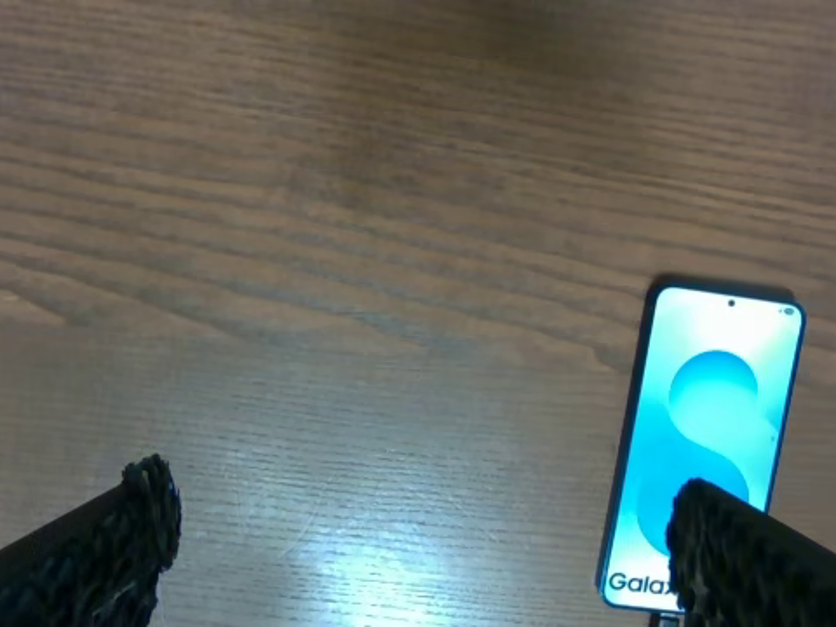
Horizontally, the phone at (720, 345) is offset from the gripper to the right.
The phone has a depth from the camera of 260 millimeters.
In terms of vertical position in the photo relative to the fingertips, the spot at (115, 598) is further down.
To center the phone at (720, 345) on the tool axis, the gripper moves 137 millimeters right and 55 millimeters down.
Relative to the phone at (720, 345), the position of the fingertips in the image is lower.
